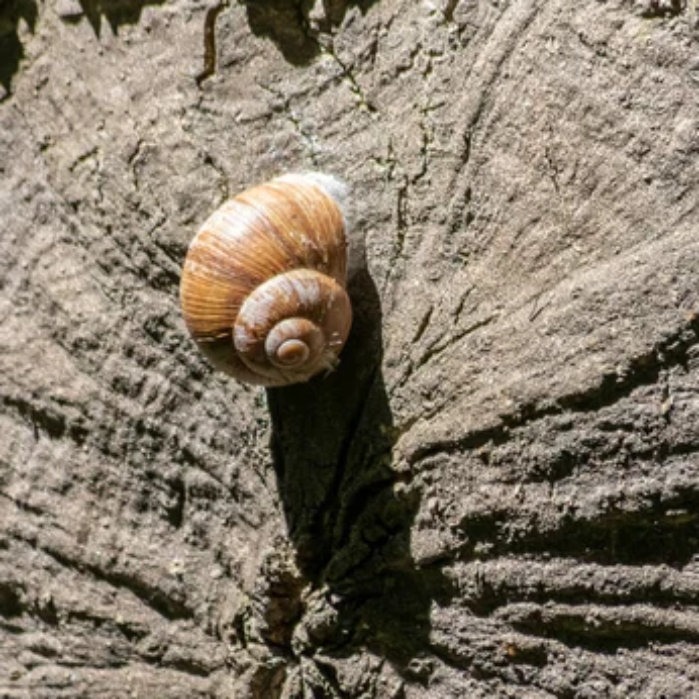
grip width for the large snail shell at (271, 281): 38 mm.
